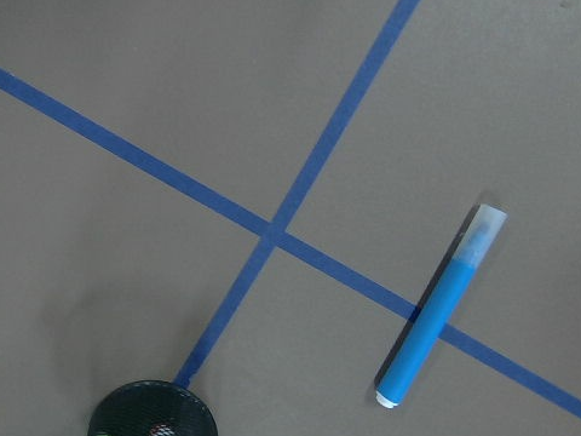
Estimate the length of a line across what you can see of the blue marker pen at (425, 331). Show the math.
Physical size ≈ 13.1 cm
Endpoints: (384, 404), (495, 209)
Size in the image = √((495 − 384)² + (404 − 209)²) = 224 px
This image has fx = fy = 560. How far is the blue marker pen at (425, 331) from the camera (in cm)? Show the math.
Depth = focal length × physical size / size in the image = 560 × 13.1 / 224 = 32.8 cm
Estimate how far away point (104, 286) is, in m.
0.337
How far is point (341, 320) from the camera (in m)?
0.340
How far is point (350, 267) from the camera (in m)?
0.333
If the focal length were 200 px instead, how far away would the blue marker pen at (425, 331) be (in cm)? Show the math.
Depth = focal length × physical size / size in the image = 200 × 13.1 / 224 = 11.7 cm
